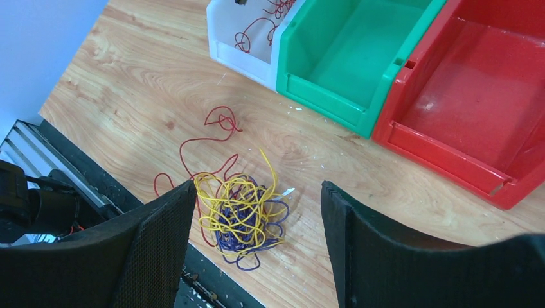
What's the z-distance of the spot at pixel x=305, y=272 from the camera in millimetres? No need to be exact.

Depth: 284 mm.

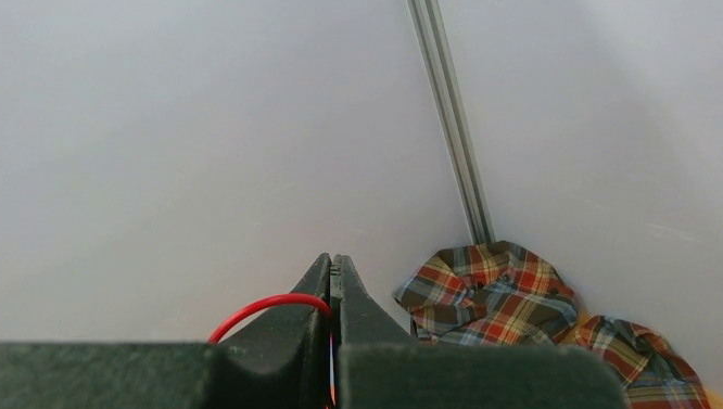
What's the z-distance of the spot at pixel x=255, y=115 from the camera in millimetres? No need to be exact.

Depth: 637 mm.

